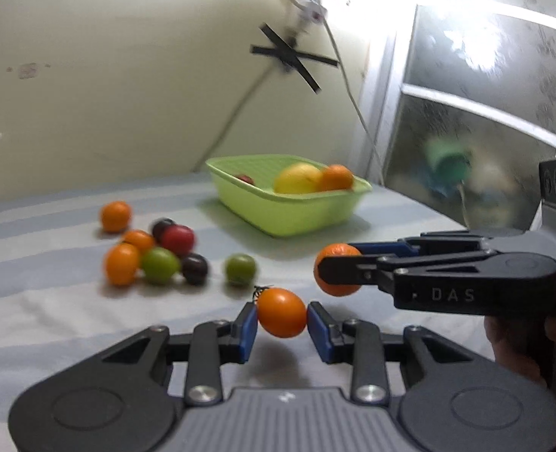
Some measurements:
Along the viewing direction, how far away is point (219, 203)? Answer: It's 37.8 cm away.
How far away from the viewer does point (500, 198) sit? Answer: 49.0 cm.
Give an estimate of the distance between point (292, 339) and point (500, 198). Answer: Somewhere around 59.2 cm.
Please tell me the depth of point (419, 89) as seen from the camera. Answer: It's 58.8 cm away.
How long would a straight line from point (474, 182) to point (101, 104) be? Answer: It comes to 76.7 cm.
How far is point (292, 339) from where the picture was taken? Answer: Somewhere near 18.4 cm.
